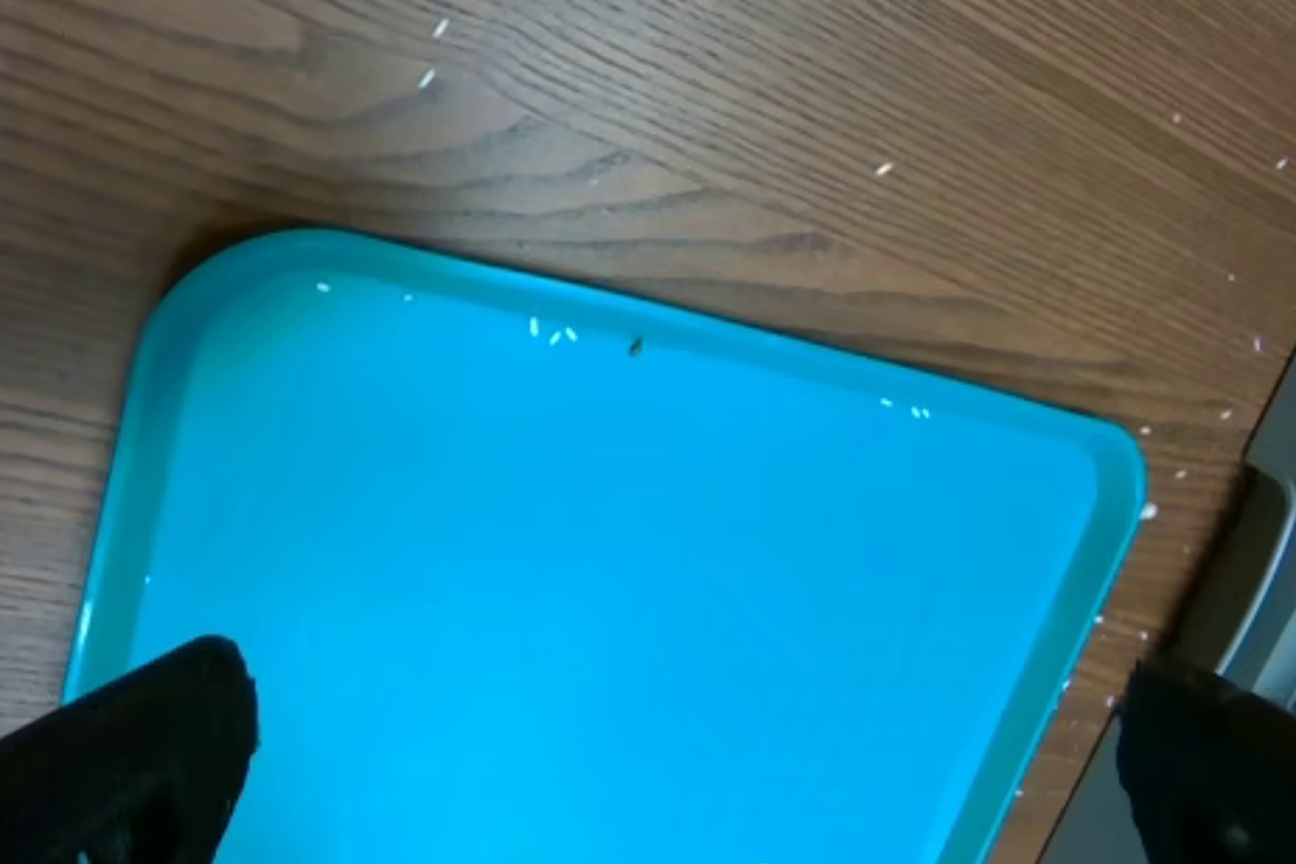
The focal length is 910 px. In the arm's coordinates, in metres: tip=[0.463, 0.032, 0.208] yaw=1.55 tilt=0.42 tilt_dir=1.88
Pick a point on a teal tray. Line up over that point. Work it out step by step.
Teal tray: at (652, 570)
Going straight down, the gripper lands at: (424, 278)
Error right in the image ≈ 0.075 m
Error up in the image ≈ -0.119 m
Image right, in the arm's axes = (cos(yaw), sin(yaw)) = (cos(1.55), sin(1.55)) = (0.021, 1.000)
Image up, in the arm's axes = (-sin(yaw), cos(yaw)) = (-1.000, 0.021)
Move = error right * image right + error up * image up = 0.075 * (0.021, 1.000) + (-0.119) * (-1.000, 0.021) = (0.121, 0.073) m
New position = tip + move = (0.463, 0.032) + (0.121, 0.073) = (0.584, 0.105) m
Length of the move = sqrt(0.121^2 + 0.073^2) = 0.141 m
Lined up already (within 0.02 m)? 0.141 >= 0.02, so no
